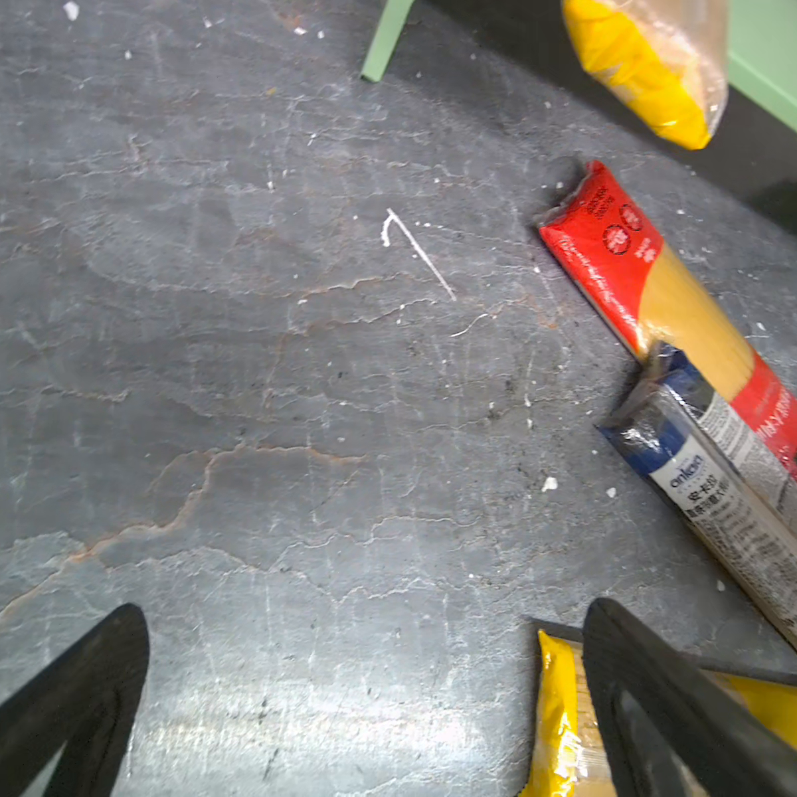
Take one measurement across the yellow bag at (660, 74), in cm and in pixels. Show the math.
Actual span ≈ 5.2 cm
Endpoints: (590, 74), (725, 74)
Span in the image = 725 - 590 = 135 px
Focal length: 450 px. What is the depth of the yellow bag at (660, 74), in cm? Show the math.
Depth = focal length · actual span / span in the image = 450 · 5.2 / 135 = 17.3 cm
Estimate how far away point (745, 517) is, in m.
0.296
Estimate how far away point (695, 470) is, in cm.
29.3
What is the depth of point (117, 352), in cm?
21.6
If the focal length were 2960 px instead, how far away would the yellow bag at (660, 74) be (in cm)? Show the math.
Depth = focal length · actual span / span in the image = 2960 · 5.2 / 135 = 114.0 cm
